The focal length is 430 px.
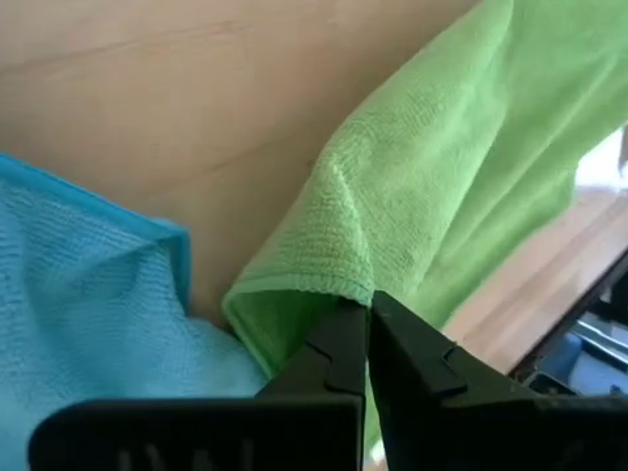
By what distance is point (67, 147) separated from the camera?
132 millimetres

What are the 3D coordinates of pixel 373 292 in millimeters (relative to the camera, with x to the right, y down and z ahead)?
(14, 14, 102)

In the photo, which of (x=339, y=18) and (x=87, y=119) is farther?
(x=339, y=18)

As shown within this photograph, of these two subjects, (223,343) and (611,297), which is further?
(611,297)

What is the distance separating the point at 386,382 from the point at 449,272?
0.654ft

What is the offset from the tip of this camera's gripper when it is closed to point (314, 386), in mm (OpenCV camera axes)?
(-12, 1, -49)

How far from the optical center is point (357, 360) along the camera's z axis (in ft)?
0.222

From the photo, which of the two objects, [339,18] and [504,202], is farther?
[504,202]

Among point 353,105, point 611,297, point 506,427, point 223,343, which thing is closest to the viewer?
point 506,427

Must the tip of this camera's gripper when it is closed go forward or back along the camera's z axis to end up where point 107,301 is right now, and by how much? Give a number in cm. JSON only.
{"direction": "forward", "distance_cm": 3.0}

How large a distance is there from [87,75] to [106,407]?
12.5 centimetres

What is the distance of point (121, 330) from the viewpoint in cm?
14.2

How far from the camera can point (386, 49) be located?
0.646 ft

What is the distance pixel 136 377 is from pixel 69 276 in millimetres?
44

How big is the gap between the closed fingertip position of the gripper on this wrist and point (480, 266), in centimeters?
20.5

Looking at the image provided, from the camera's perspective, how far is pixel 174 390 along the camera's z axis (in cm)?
15.6

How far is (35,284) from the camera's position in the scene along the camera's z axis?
0.401 ft

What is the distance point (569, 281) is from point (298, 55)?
0.390 meters

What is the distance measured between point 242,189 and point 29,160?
73mm

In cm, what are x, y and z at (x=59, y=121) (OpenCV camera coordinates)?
(-7.7, -3.5, 12.9)

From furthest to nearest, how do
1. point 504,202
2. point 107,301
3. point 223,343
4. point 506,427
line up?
point 504,202 > point 223,343 > point 107,301 > point 506,427

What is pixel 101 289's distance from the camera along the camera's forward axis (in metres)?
0.137

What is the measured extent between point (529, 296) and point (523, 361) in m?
0.075

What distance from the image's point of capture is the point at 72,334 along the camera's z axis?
0.440ft

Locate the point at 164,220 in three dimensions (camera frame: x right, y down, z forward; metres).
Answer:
(-0.054, -0.005, 0.154)

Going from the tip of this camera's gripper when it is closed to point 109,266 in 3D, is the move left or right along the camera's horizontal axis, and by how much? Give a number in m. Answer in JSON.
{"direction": "left", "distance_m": 0.078}

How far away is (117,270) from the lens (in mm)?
138
